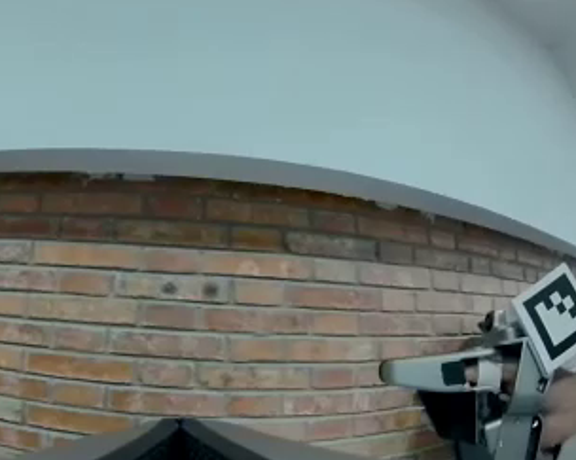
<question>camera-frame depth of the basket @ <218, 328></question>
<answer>I don't see the basket anywhere in the frame.</answer>
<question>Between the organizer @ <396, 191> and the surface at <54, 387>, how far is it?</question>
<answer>The camera can't see the organizer from here.</answer>
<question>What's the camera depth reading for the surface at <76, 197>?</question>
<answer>Estimated at 49.0 centimetres.</answer>
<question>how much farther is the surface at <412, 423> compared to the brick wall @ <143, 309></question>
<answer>17.5 centimetres more distance.</answer>
